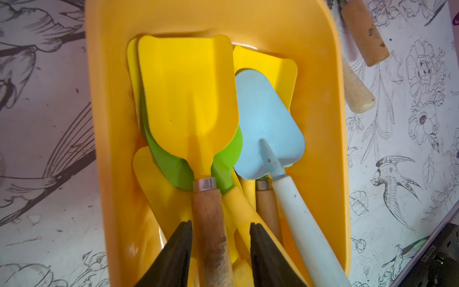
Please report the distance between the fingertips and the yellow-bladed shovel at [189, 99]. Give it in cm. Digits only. 8.9
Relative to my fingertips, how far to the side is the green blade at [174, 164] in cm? left: 3.5
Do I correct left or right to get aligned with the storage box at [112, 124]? left
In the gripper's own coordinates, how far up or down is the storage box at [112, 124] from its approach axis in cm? up: 5.8
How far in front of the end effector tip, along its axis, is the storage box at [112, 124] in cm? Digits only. 1.3
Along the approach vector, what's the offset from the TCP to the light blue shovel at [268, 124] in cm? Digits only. 7.4
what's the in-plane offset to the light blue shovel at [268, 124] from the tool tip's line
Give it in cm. right: 4.2, then up: 3.4
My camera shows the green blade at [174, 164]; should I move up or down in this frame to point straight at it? up
